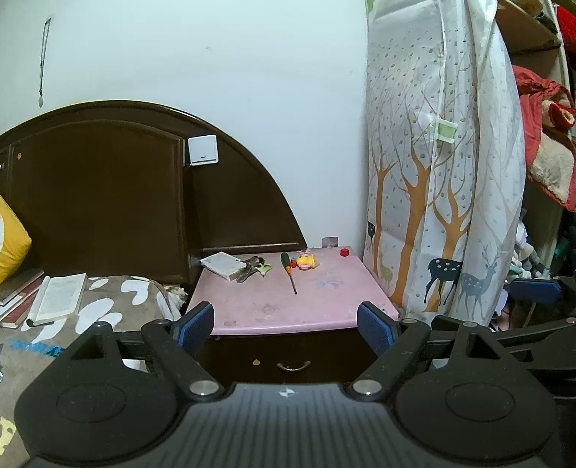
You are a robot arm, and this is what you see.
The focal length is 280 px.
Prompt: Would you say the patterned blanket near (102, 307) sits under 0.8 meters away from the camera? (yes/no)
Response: Yes.

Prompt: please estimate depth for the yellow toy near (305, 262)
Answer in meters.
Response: Close to 0.781 meters.

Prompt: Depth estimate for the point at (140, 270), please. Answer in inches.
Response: It's 26.5 inches away.

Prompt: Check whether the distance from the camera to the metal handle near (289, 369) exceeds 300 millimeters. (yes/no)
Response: Yes.

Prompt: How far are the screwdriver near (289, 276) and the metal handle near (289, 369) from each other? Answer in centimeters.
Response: That's roughly 25.4 centimeters.

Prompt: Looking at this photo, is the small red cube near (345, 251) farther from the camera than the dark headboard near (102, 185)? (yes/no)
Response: Yes.

